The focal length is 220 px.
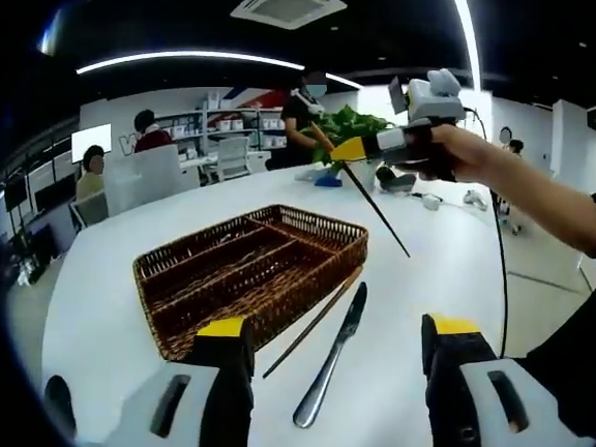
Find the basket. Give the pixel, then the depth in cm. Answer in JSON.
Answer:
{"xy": [252, 270], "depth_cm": 29.6}

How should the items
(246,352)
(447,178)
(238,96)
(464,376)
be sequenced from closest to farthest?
(464,376), (246,352), (447,178), (238,96)

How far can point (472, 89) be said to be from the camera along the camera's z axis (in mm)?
2935

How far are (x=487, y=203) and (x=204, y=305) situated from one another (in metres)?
0.947

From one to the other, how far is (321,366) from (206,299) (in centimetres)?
15.9

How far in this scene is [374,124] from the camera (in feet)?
2.045

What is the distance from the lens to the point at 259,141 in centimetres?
380.2

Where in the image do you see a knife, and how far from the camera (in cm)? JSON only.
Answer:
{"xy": [333, 359], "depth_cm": 19.2}

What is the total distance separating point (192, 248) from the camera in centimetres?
37.6

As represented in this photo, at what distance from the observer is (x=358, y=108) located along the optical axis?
5048 millimetres

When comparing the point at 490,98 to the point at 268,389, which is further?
the point at 490,98

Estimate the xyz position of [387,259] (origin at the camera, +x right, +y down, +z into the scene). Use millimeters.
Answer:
(156, 63, 358)

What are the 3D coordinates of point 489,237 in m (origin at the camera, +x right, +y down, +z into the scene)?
(0.464, 0.034, 0.381)

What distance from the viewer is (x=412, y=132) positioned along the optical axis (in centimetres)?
20.9

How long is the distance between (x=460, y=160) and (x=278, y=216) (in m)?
0.395

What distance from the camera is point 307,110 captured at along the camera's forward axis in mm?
1430

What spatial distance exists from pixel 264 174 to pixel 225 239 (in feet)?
2.824

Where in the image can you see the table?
[113, 270]

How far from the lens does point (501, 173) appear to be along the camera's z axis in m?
0.167

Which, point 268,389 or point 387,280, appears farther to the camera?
point 387,280
